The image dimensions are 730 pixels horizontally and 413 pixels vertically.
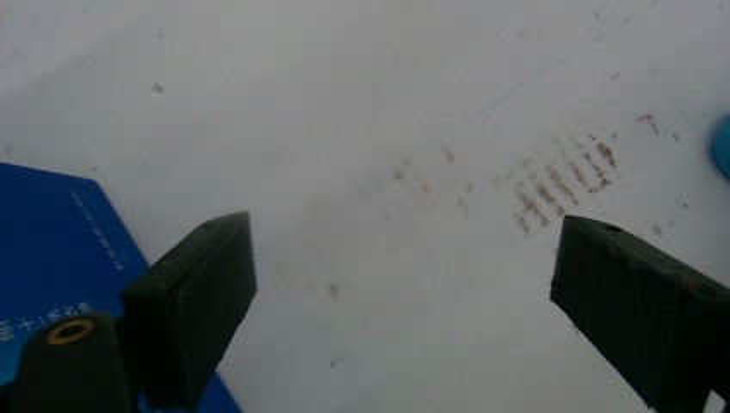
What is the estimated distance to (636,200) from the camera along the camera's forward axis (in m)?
0.222

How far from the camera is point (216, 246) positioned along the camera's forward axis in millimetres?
79

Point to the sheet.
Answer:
(360,129)

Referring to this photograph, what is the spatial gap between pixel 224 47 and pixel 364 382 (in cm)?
21.3

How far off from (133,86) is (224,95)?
0.054 m

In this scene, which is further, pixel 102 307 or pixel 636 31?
pixel 636 31

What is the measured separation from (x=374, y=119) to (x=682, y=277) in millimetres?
176

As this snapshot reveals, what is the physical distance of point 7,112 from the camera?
0.713 ft

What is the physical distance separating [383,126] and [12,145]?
0.216m

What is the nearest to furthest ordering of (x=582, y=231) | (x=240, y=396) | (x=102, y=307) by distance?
1. (x=582, y=231)
2. (x=102, y=307)
3. (x=240, y=396)

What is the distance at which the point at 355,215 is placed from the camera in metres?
0.218

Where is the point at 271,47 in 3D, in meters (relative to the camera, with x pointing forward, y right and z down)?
(0.221, -0.056, -0.095)

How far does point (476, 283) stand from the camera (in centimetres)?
21.8

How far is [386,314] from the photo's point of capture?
0.710 ft

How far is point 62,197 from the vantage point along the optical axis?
0.179 m

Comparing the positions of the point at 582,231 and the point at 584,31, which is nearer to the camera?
the point at 582,231

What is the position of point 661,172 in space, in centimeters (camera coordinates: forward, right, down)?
(22.3, 17.8, -2.1)

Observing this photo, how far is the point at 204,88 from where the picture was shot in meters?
0.219
